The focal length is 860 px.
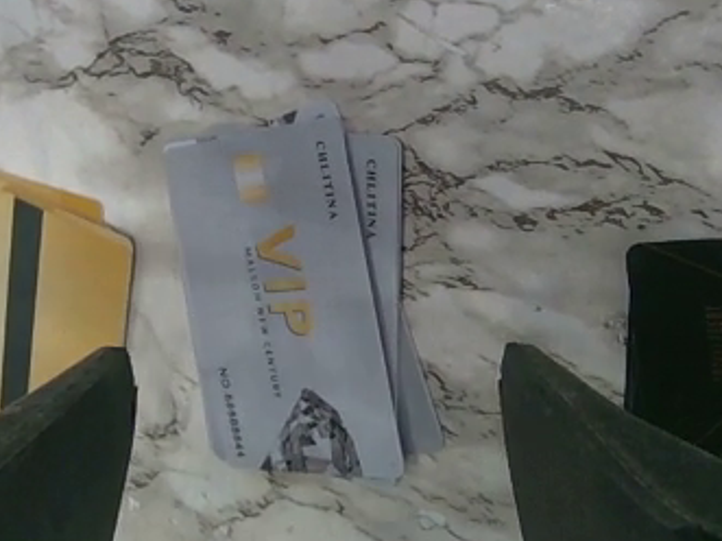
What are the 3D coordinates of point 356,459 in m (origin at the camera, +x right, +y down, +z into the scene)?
(-0.001, 0.045, 0.207)

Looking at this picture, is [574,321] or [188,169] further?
[188,169]

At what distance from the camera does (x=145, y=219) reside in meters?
0.231

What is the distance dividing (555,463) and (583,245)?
75mm

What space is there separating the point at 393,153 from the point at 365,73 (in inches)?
0.75

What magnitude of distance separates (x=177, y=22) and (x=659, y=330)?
0.134 metres

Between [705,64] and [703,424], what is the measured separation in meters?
0.068

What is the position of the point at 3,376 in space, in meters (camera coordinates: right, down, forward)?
(-0.115, 0.034, 0.274)

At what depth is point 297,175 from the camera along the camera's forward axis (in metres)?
0.197

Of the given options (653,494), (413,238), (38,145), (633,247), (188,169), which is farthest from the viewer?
(38,145)

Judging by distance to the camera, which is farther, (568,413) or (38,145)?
(38,145)

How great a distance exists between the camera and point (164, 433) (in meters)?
0.247

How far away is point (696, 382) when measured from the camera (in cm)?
16.4

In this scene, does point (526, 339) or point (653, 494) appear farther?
point (526, 339)

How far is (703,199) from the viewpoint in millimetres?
159

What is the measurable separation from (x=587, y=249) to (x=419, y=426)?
59 millimetres

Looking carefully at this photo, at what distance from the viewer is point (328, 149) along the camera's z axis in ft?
0.630

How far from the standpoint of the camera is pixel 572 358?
17.9 centimetres

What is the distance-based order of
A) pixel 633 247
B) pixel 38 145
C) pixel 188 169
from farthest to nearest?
pixel 38 145, pixel 188 169, pixel 633 247

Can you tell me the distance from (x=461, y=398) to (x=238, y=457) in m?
0.066

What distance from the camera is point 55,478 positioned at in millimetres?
105

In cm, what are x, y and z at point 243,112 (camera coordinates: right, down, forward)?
(-2.9, -3.8, 20.7)

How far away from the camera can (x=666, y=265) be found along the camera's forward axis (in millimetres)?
161
